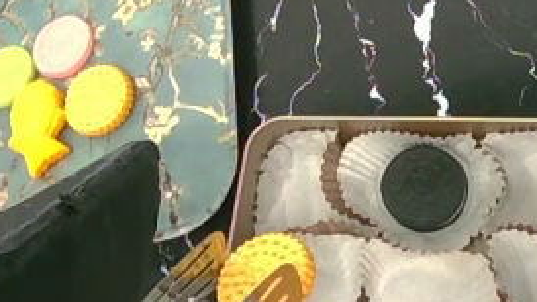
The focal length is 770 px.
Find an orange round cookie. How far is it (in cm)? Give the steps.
Position in the image: (97, 102)
Endpoints: (99, 65), (99, 136)
Size in the image = 136 - 65 = 71 px
Physical size ~ 4.8 cm
Depth = focal length * physical size / size in the image = 770 * 4.8 / 71 = 52.1 cm
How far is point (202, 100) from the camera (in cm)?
48.5
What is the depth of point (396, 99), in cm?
45.7
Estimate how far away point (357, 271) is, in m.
0.398
